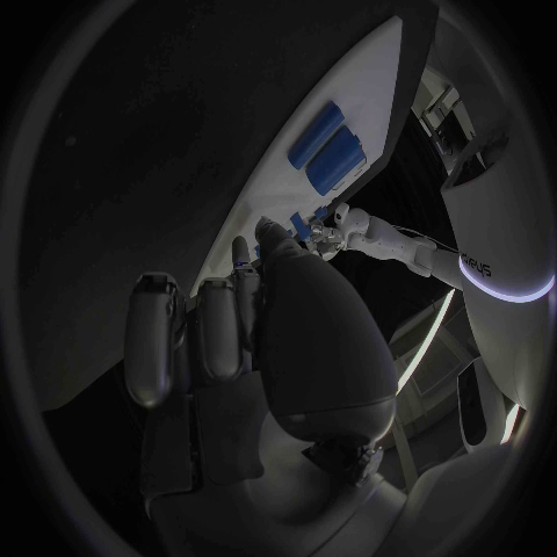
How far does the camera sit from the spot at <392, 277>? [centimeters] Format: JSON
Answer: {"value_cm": 101.4}
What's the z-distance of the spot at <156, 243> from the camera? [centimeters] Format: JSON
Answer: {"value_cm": 9.4}
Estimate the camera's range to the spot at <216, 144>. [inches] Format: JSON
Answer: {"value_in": 2.7}
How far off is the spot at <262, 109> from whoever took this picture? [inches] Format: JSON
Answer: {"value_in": 2.6}
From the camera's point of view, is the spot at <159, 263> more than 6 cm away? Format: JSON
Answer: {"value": true}
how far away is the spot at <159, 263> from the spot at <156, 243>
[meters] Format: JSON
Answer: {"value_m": 0.031}
